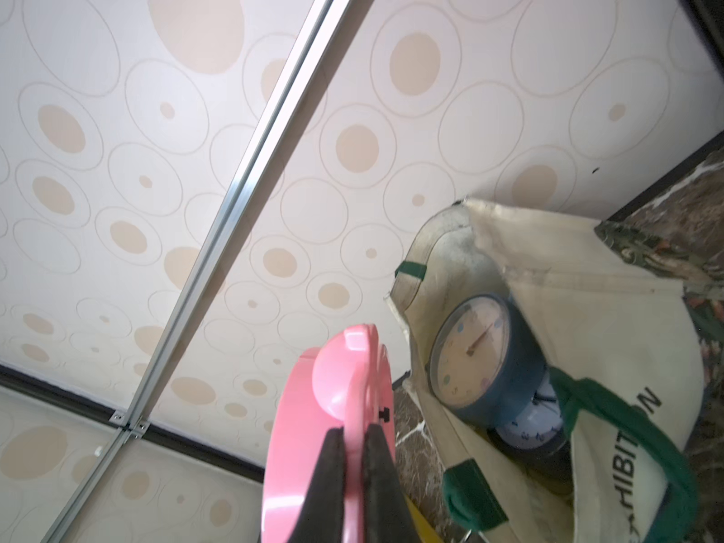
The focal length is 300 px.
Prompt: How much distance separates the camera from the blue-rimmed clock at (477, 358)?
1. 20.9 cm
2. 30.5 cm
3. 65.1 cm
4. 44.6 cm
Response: 2.

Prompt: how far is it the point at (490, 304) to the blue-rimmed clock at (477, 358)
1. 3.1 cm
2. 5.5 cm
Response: 2.

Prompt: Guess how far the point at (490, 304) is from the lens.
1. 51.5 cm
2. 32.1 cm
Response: 2.

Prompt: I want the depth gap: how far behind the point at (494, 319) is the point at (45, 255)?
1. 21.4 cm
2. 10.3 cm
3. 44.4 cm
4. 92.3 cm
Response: 1.

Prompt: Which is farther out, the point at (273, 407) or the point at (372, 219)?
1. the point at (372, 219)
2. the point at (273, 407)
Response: 2.

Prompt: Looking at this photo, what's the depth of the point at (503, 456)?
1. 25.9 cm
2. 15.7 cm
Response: 1.

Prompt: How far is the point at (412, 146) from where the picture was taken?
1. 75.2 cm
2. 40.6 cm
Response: 2.

